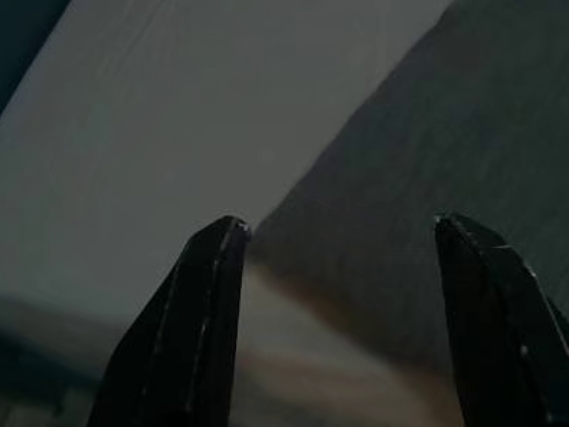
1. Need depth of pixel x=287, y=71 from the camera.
21.9 in
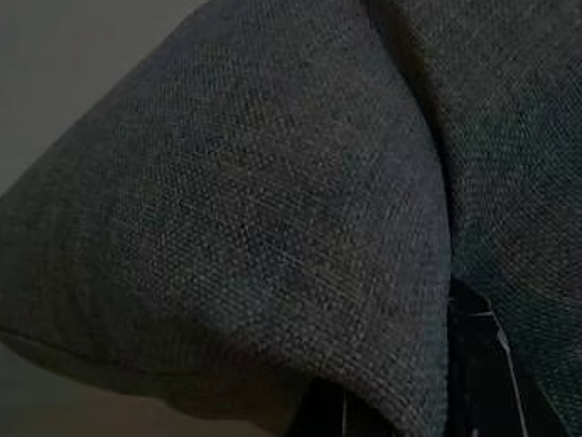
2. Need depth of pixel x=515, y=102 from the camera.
4.2 in
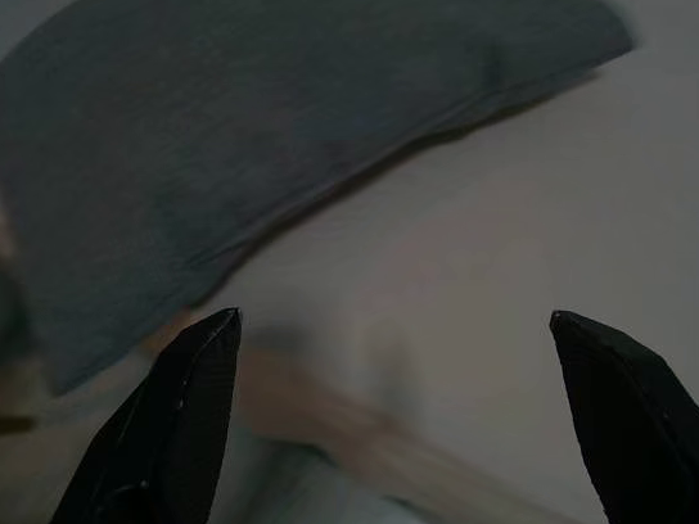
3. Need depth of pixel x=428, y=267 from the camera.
13.6 in
